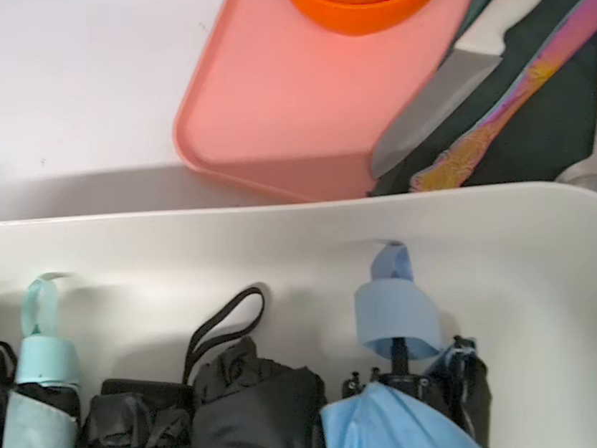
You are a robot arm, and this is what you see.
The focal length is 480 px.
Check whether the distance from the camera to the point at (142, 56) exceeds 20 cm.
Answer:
Yes.
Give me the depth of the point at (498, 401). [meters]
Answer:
0.266 m.
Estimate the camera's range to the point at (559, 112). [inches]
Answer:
12.6 in.
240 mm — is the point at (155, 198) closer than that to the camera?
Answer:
No.
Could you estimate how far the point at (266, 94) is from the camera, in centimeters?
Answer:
34.1 cm.
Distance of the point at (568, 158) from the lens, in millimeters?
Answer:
307 mm.
